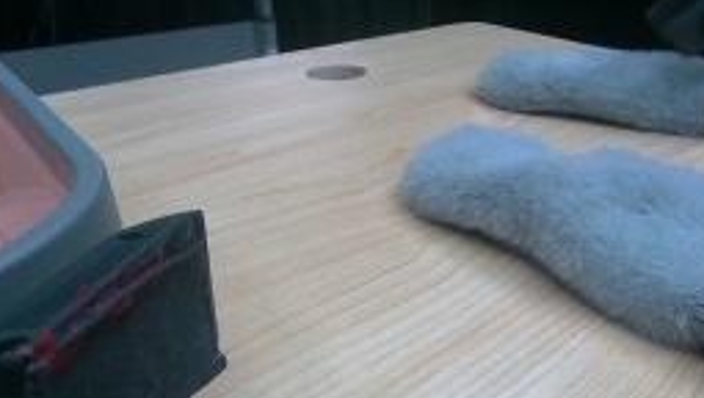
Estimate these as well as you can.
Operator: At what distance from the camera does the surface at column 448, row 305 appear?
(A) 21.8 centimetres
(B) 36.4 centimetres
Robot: (A) 21.8 centimetres
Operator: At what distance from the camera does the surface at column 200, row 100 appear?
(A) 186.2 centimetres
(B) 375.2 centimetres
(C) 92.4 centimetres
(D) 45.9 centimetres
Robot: (D) 45.9 centimetres
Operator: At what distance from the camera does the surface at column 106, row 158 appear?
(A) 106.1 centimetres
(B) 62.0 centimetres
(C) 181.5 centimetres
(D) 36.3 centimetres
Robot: (D) 36.3 centimetres
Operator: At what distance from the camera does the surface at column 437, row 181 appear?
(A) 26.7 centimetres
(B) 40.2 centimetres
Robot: (A) 26.7 centimetres
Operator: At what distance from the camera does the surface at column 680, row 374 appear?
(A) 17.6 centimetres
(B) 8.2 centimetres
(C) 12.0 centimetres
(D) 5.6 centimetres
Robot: (A) 17.6 centimetres
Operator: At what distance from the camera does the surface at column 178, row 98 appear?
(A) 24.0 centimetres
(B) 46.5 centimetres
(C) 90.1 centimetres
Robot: (B) 46.5 centimetres
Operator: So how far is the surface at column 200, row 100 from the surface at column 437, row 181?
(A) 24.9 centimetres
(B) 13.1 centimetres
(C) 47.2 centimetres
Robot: (A) 24.9 centimetres
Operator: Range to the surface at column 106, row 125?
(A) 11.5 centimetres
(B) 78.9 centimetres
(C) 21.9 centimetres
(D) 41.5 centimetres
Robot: (D) 41.5 centimetres
